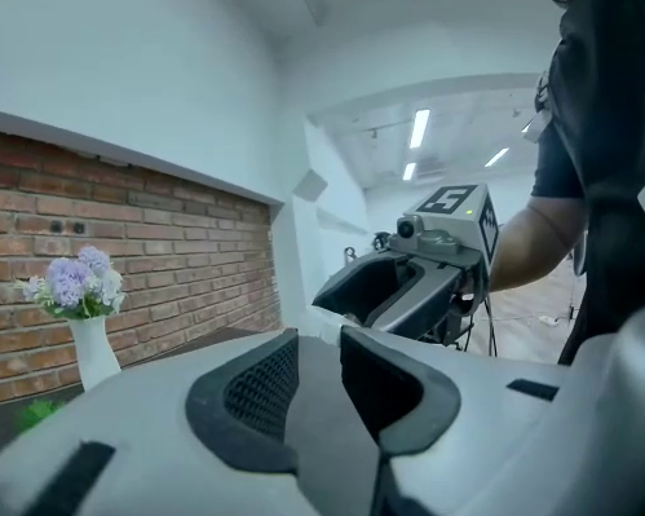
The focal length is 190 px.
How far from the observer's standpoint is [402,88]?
103.7 centimetres

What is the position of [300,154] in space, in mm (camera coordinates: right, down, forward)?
(-142, -688, 1178)

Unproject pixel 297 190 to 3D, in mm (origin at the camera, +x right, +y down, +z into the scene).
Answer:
(-166, -460, 1272)

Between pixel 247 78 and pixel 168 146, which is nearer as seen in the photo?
pixel 168 146

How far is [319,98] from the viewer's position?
1.172 m

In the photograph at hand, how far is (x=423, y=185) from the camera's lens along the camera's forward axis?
4348mm

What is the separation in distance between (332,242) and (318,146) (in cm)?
141.8

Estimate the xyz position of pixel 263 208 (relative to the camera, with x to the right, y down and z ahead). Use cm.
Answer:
(-39.6, -32.4, 122.9)

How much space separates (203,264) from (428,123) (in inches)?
141.76

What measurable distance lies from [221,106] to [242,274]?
87.7 cm

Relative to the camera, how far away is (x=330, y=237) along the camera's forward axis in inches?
100.04

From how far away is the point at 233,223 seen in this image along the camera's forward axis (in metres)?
0.967

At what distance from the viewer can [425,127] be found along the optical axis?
2634mm

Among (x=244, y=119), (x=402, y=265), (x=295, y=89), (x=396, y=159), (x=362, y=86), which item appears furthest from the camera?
(x=396, y=159)

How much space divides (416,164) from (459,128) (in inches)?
50.14

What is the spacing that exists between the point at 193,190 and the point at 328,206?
156.9 centimetres

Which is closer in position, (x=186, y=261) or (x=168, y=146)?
(x=168, y=146)

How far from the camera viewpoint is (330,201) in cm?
222.5

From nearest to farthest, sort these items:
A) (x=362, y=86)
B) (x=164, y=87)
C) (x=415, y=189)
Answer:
(x=164, y=87), (x=362, y=86), (x=415, y=189)

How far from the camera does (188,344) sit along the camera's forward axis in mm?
639

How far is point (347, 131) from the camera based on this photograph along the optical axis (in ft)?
8.658

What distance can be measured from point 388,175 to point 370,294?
190.17 inches

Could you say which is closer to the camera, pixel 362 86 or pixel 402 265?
pixel 402 265
